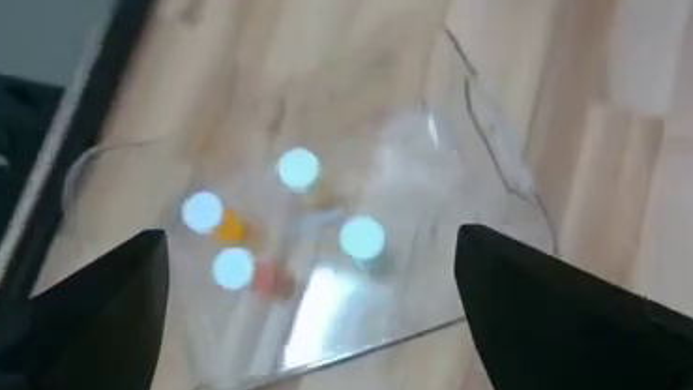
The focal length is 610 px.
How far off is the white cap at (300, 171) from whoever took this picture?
38.5 cm
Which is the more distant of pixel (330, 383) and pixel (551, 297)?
Pixel (330, 383)
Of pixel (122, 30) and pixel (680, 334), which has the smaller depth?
Pixel (680, 334)
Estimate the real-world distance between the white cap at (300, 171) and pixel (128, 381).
30.5 cm
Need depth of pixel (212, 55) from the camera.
48.2 cm
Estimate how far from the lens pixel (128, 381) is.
8.3 cm
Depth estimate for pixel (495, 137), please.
43.5 cm
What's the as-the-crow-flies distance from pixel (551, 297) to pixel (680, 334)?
1.4 cm
